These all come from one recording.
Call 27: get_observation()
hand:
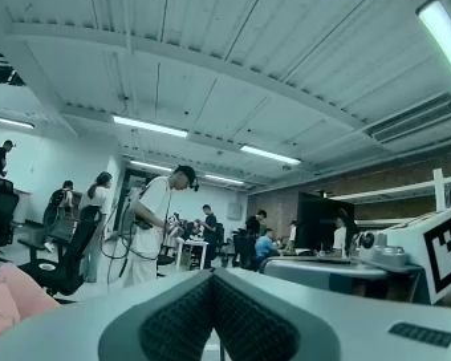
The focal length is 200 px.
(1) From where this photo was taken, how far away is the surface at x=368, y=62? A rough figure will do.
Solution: 6 feet
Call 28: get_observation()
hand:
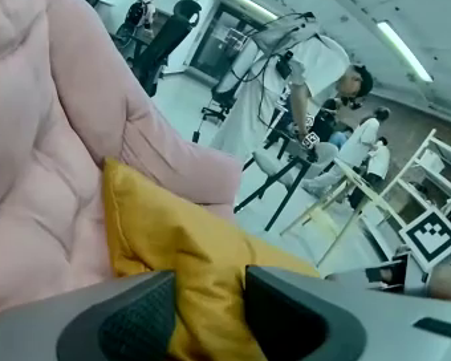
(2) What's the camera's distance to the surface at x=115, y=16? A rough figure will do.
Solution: 10 feet
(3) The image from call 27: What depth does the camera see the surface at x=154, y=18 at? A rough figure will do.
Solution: 5 feet
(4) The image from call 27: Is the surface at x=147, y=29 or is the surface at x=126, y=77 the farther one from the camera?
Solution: The surface at x=126, y=77
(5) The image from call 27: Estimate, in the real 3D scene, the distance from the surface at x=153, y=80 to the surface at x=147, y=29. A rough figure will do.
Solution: 3 feet
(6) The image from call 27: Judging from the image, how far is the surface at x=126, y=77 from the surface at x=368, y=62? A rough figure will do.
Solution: 10 feet
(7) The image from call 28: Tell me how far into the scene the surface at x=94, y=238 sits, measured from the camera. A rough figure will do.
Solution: 1 foot
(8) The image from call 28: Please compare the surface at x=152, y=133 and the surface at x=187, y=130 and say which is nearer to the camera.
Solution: The surface at x=152, y=133
